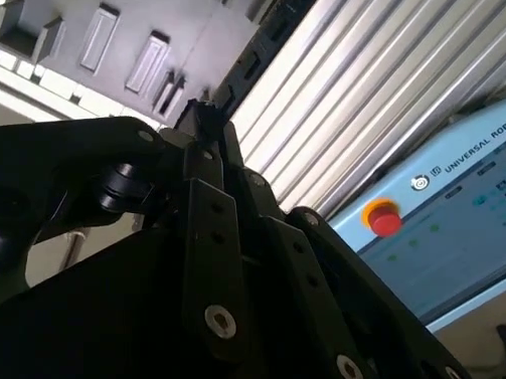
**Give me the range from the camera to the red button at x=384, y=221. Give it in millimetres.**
Looks like 381 millimetres.

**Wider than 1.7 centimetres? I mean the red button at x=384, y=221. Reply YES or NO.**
YES

